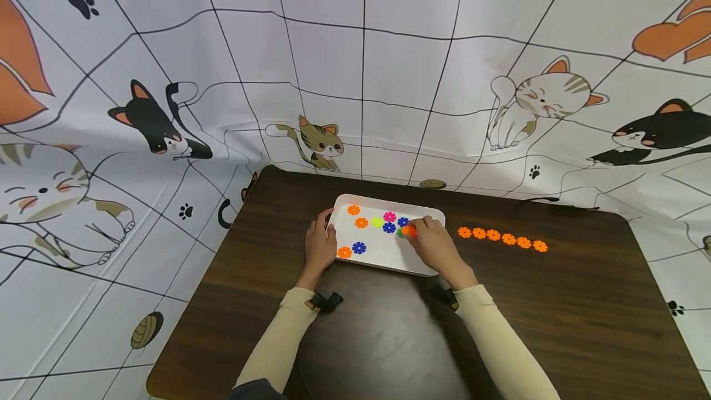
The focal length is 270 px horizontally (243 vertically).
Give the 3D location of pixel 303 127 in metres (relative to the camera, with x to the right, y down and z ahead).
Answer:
(-0.118, -0.171, 0.566)

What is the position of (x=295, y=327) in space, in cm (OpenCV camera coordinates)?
(-10.7, 23.9, 45.2)

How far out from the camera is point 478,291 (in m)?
0.442

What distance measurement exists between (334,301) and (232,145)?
0.435m

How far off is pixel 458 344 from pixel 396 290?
0.160 meters

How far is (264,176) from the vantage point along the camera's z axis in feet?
2.459

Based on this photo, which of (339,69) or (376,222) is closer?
(339,69)

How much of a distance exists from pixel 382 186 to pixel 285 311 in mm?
425

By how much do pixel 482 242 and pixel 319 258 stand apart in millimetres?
397

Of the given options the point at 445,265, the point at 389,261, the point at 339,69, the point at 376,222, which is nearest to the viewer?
the point at 339,69

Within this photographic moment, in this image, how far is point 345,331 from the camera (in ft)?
1.722

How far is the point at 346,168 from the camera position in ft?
2.127

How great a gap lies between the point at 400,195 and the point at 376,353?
0.414m

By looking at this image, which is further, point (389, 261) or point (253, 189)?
point (253, 189)

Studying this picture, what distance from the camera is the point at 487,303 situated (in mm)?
432

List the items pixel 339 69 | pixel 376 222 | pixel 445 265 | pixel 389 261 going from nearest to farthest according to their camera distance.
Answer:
pixel 339 69, pixel 445 265, pixel 389 261, pixel 376 222

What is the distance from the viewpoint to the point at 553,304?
22.00 inches

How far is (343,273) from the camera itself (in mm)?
593

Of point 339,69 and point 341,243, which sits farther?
point 341,243

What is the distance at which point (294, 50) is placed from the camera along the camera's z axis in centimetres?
42.0

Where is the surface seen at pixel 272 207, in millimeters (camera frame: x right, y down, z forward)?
(-223, 22, 684)

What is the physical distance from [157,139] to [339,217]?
412mm

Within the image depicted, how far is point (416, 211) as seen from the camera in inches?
26.77
